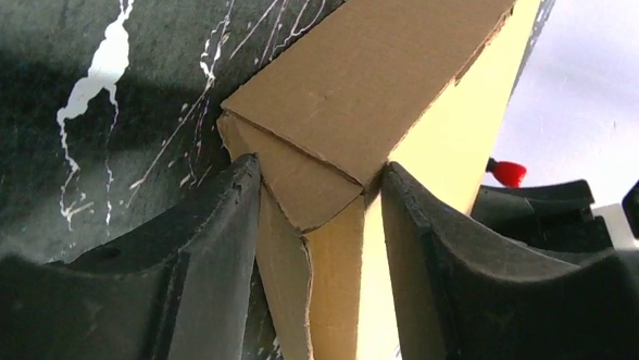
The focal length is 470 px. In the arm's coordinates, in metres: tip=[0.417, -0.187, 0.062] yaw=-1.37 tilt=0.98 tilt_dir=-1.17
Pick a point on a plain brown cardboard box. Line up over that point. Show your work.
Plain brown cardboard box: pixel (385, 90)
Where the gripper would land: (319, 168)
Error right in the picture ≈ 0.037 m
Error up in the picture ≈ 0.008 m
Picture right, in the arm's axes = (cos(yaw), sin(yaw)) = (cos(-1.37), sin(-1.37)) = (0.199, -0.980)
Picture up, in the arm's axes = (-sin(yaw), cos(yaw)) = (0.980, 0.199)
Move = error right × picture right + error up × picture up = 0.037 × (0.199, -0.980) + 0.008 × (0.980, 0.199) = (0.015, -0.035) m
Target = tip + move = (0.417, -0.187) + (0.015, -0.035) = (0.432, -0.222) m
Distance to move = √(0.015² + (-0.035)²) = 0.038 m
Lined up before moving (within 0.02 m)? 0.038 ≥ 0.02, so no
